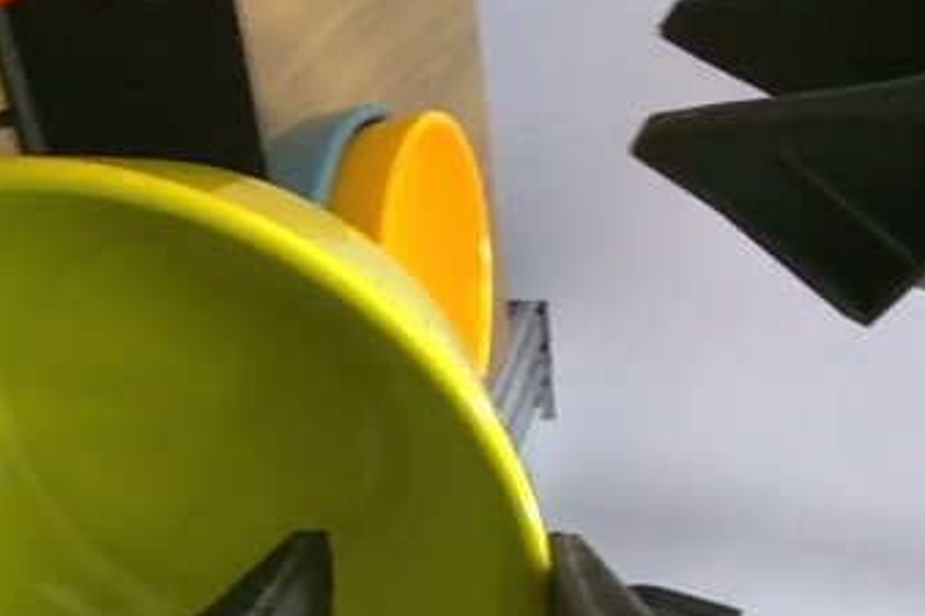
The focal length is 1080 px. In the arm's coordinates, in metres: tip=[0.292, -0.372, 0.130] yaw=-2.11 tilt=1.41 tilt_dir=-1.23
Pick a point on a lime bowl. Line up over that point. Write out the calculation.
Lime bowl: at (64, 475)
Where the gripper would land: (434, 556)
Gap right in the picture ≈ 0.005 m (measured parallel to the ground, though from here the point appears left of the landing spot)
Gap up in the picture ≈ 0.010 m
Picture right, in the arm's axes = (cos(yaw), sin(yaw)) = (cos(-2.11), sin(-2.11)) = (-0.513, -0.858)
Picture up, in the arm's axes = (-sin(yaw), cos(yaw)) = (0.858, -0.513)
Move = gap right * picture right + gap up * picture up = 0.005 * (-0.513, -0.858) + 0.010 * (0.858, -0.513) = (0.006, -0.009) m
Goal = tip + move = (0.292, -0.372) + (0.006, -0.009) = (0.298, -0.381) m
Distance to move = sqrt(0.006^2 + (-0.009)^2) = 0.011 m
Lined up before moving (within 0.02 m)? 0.011 < 0.02, so yes
